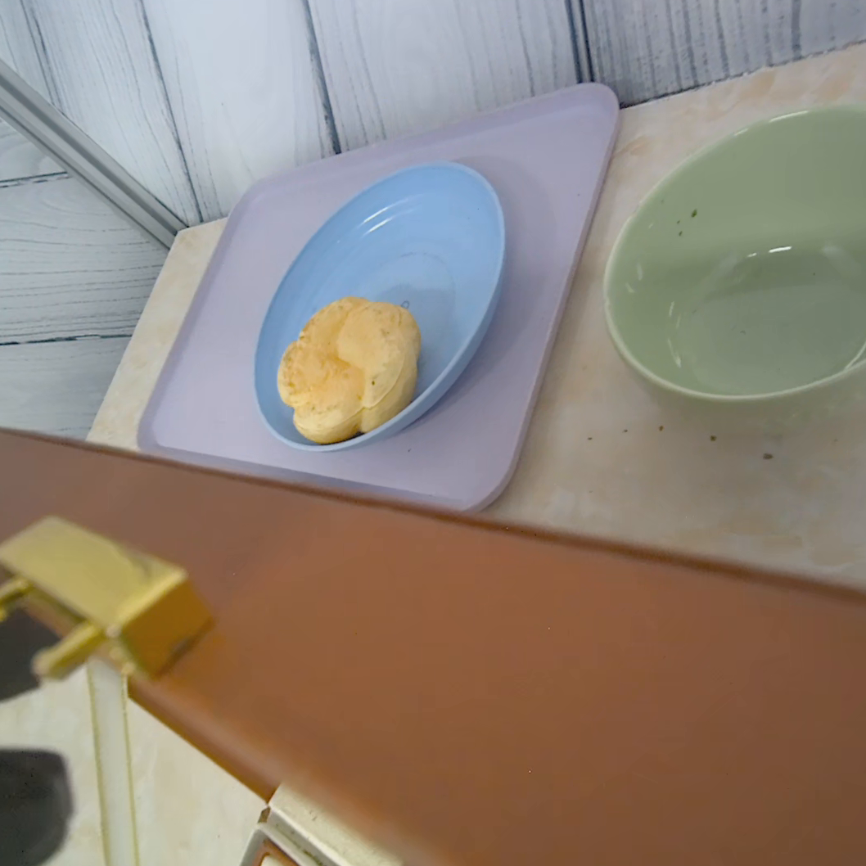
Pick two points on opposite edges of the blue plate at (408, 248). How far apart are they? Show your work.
True span ≈ 19.6 cm
Edge pixels: (288, 444), (478, 173)
Span in pixels = √((478 - 288)² + (444 - 173)²) = 331 px
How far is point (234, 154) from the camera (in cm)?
48.8
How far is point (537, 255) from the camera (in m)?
0.315
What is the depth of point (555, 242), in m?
0.311
